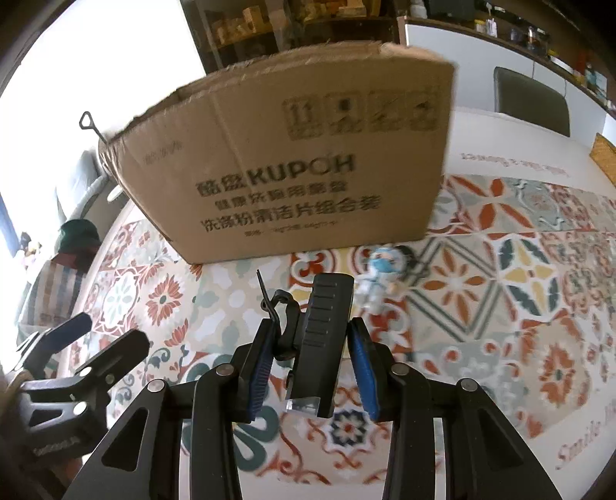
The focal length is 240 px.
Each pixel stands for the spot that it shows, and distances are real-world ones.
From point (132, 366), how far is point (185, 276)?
0.480 feet

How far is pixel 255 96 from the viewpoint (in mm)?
91

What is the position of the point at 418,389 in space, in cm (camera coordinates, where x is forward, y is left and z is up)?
(6.3, -3.4, -4.0)

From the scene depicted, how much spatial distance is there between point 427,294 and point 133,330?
0.195m

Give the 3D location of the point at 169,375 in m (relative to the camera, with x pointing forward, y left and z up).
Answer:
(0.161, 0.122, -0.095)

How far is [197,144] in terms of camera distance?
0.112 m

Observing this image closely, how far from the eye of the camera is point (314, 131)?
110mm

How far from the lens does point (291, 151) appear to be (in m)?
0.121

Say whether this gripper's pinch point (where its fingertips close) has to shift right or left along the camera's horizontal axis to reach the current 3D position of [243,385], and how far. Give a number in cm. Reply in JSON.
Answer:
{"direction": "left", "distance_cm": 2.4}

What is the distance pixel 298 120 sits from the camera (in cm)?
10.5

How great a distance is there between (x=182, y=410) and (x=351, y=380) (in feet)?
0.363

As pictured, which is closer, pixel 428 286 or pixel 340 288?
pixel 340 288

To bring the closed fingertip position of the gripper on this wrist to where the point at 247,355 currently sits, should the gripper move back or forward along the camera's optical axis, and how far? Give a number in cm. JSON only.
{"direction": "back", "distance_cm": 4.3}

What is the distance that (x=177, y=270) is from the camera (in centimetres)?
22.8

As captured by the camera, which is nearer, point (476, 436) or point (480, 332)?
point (476, 436)

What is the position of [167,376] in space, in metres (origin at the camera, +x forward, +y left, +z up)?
(0.161, 0.124, -0.096)

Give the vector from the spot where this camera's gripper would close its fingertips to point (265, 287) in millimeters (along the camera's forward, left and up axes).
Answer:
(66, 39, 18)

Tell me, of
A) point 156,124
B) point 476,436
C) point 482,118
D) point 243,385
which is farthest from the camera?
point 482,118

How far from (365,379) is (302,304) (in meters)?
0.106

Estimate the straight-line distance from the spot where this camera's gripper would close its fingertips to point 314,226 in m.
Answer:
0.081

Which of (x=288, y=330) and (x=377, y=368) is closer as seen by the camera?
(x=377, y=368)

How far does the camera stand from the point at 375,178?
0.449 feet

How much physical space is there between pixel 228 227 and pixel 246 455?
0.171 metres

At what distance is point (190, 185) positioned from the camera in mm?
137

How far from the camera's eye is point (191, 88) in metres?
0.181

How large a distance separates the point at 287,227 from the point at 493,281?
6.97 inches

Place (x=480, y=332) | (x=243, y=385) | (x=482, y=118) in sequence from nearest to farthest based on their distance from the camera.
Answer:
(x=243, y=385) < (x=480, y=332) < (x=482, y=118)
